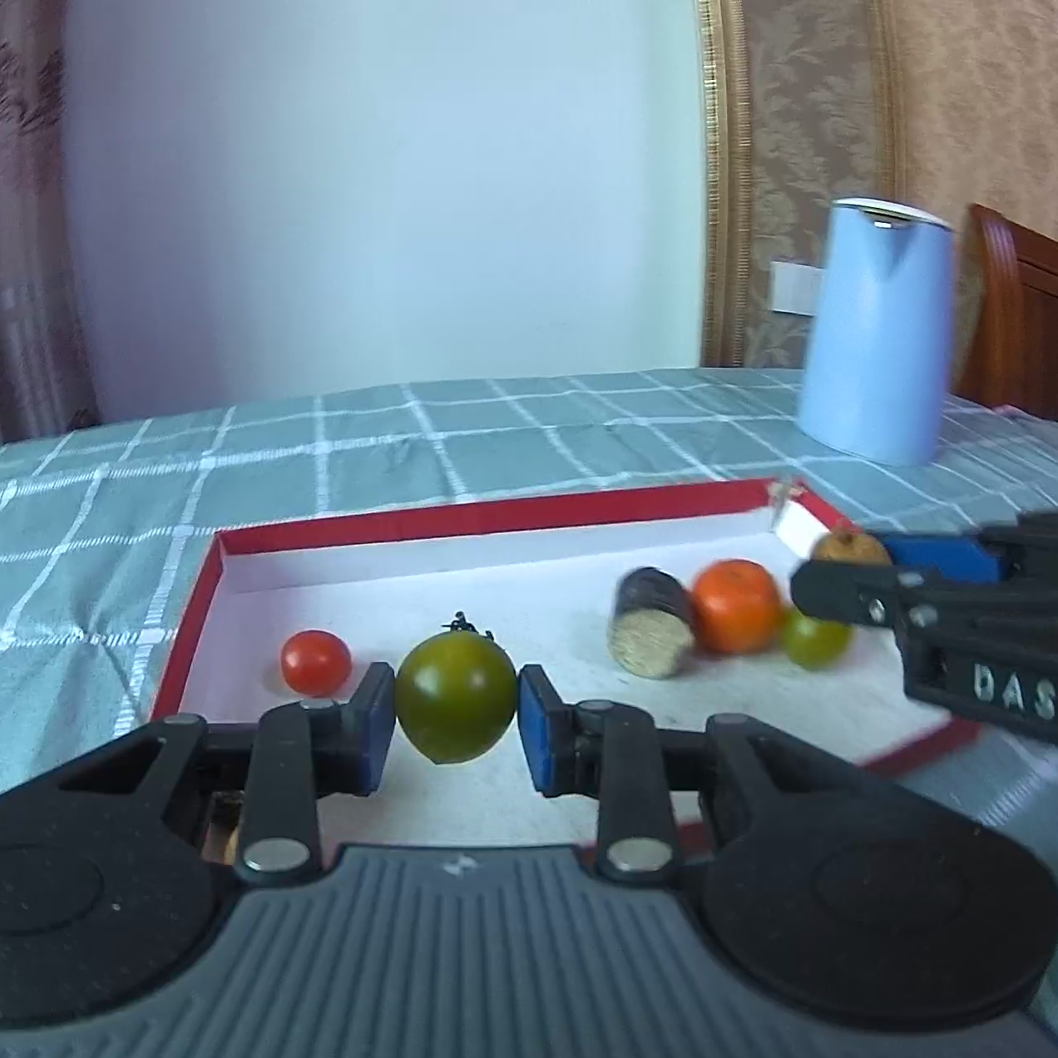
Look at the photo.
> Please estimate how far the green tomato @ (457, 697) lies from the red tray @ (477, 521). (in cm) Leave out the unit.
17.4
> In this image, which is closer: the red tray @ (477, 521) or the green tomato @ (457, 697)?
green tomato
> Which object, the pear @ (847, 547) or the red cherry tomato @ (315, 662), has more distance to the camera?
red cherry tomato
